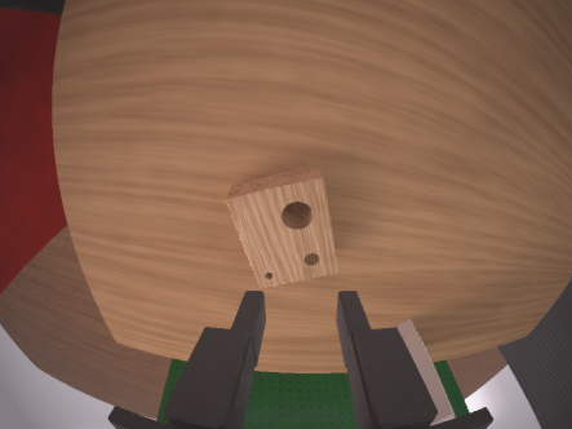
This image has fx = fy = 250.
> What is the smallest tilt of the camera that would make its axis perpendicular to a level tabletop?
27 degrees
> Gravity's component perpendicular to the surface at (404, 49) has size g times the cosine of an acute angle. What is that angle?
0 degrees
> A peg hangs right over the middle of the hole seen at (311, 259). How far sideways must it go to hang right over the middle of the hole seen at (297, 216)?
3 cm
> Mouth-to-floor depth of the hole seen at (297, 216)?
2 cm
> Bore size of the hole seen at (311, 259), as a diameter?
1 cm
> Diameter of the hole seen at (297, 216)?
2 cm
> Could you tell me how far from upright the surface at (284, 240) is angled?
90 degrees
